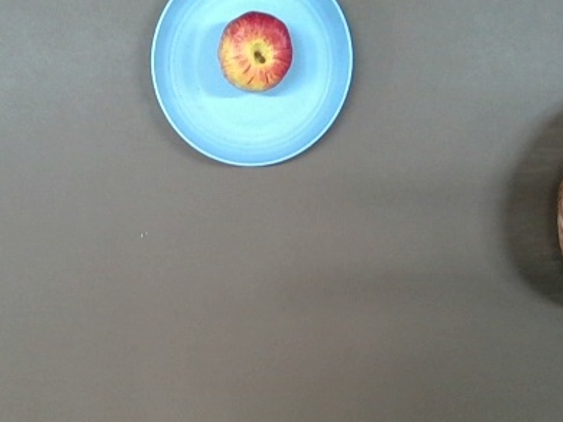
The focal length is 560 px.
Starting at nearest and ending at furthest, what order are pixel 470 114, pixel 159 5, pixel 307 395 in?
pixel 159 5 < pixel 470 114 < pixel 307 395

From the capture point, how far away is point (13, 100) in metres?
0.57

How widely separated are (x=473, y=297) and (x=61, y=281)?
0.47 m

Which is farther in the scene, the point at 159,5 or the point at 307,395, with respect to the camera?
the point at 307,395

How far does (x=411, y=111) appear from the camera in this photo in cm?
61.0

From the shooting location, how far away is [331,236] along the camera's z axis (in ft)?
2.06

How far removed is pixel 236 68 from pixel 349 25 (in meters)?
0.14

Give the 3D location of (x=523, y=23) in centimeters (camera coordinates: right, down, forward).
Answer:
(24.2, -18.7, 60.4)

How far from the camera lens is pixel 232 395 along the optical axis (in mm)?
652

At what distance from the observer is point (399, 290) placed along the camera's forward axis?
2.117ft

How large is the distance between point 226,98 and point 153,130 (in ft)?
0.28

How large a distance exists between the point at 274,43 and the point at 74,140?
234 millimetres

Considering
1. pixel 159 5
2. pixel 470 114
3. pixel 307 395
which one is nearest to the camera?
pixel 159 5

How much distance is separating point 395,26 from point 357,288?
0.28 m

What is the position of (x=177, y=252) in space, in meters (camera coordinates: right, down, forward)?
(-0.116, 0.047, 0.616)

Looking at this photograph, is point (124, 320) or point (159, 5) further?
point (124, 320)

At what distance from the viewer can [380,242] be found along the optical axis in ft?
2.08

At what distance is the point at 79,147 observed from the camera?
588 mm

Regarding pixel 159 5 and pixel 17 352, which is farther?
pixel 17 352

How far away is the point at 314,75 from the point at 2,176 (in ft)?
1.14

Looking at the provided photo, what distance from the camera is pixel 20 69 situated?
57.0 centimetres

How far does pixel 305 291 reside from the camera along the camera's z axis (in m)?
0.64

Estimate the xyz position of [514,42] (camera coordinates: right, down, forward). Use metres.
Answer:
(0.235, -0.169, 0.606)
